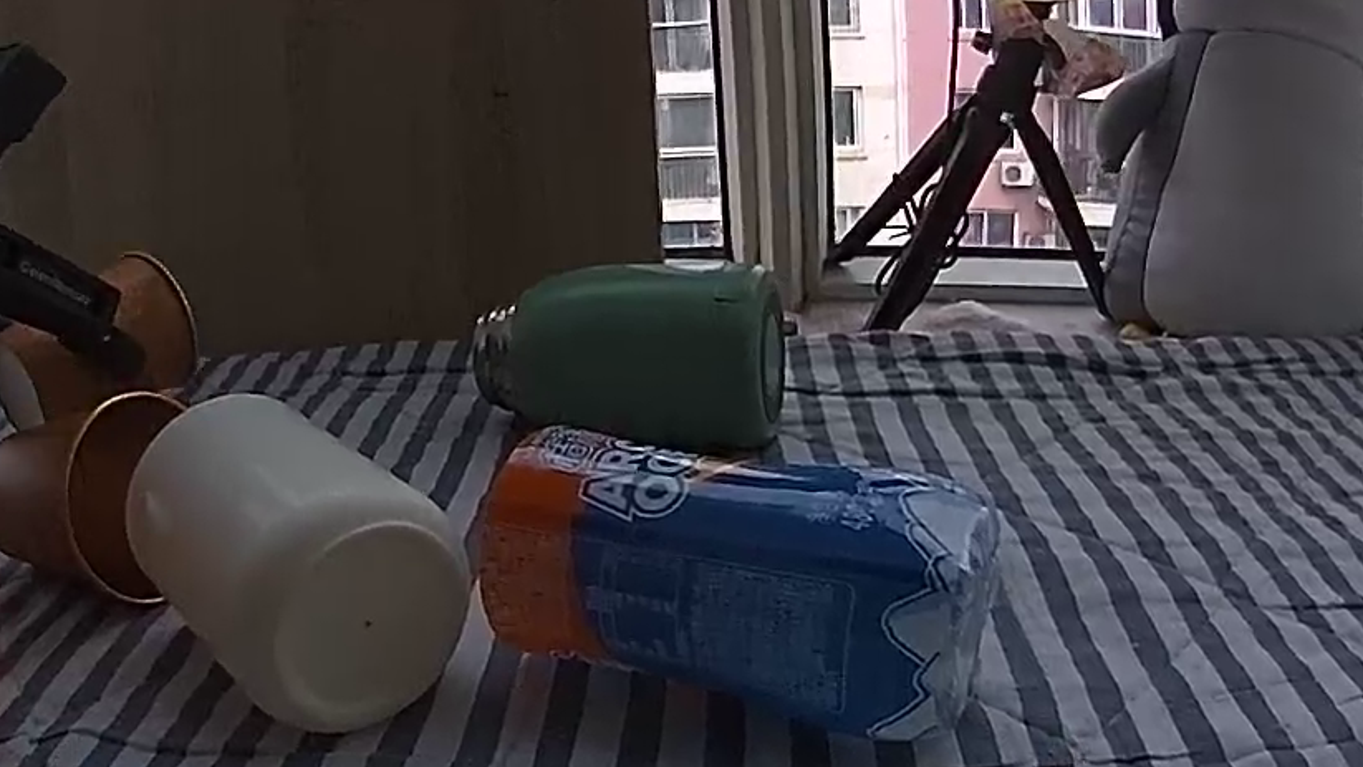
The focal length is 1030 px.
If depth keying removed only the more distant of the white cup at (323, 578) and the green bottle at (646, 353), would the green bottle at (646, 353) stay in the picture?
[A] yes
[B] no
B
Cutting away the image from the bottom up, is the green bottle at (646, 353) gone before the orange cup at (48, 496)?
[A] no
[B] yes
A
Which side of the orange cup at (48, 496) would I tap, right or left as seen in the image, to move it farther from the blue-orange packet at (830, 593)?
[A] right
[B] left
A
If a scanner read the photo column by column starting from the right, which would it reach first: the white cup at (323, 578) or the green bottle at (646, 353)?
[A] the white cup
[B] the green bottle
B
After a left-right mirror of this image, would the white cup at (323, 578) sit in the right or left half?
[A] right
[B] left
A
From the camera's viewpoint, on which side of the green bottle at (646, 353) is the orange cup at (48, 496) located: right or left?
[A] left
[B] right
A
